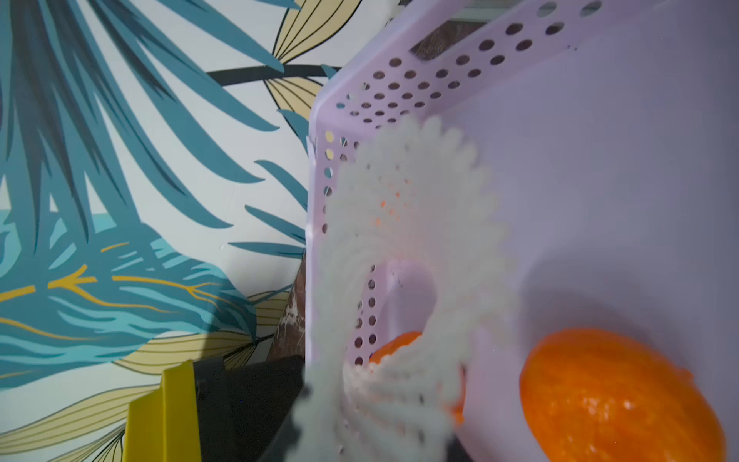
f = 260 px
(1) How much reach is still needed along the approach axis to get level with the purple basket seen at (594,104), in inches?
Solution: It's 3.7 in.
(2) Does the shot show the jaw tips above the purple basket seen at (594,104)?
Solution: No.
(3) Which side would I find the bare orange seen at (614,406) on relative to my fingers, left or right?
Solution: Right!
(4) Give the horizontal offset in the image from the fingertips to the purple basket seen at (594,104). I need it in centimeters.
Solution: I'd say 12.5 cm to the right.
